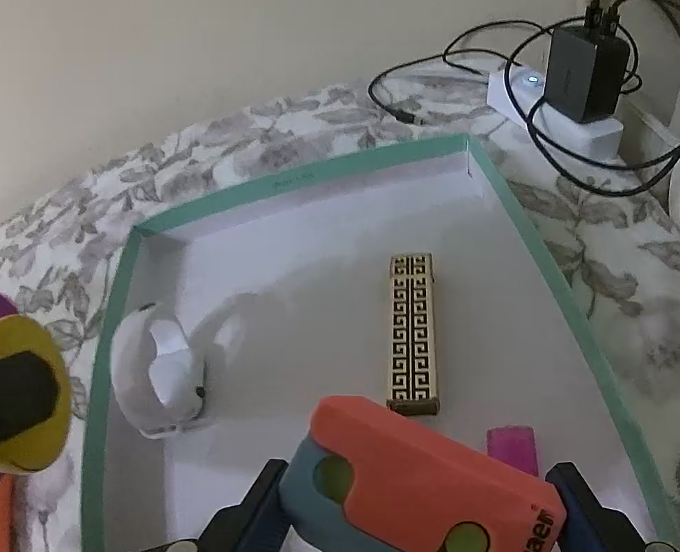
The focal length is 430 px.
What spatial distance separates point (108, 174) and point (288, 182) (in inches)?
10.89

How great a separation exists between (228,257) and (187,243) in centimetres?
4.3

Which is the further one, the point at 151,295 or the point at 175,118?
the point at 175,118

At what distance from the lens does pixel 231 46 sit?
16.17 inches

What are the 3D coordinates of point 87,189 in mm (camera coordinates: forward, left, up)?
(413, 283, 107)

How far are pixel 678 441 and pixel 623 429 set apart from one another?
45 millimetres

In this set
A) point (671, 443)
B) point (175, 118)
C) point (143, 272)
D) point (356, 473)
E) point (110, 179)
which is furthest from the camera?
point (175, 118)

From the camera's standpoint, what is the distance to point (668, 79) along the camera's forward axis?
420 mm

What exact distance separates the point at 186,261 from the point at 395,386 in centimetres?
17.4

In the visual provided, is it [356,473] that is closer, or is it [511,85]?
[356,473]

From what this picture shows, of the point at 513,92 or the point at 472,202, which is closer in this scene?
the point at 472,202

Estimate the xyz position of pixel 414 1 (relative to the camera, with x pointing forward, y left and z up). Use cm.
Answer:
(39.0, -6.3, 30.2)

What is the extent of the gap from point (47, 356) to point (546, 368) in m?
0.192

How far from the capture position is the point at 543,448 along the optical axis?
5.82 inches

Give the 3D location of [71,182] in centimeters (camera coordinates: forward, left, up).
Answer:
(44.6, 33.3, 12.8)

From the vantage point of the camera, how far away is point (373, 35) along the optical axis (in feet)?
1.372

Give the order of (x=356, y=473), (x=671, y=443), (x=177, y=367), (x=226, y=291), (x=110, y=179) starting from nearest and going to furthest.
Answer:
(x=356, y=473) < (x=671, y=443) < (x=177, y=367) < (x=226, y=291) < (x=110, y=179)

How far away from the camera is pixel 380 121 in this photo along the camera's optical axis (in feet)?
1.125

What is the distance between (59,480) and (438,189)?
0.963 feet

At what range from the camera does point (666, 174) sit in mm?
220

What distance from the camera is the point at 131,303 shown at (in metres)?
0.244

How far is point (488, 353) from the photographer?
0.183 metres

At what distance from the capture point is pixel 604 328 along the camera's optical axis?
181 mm
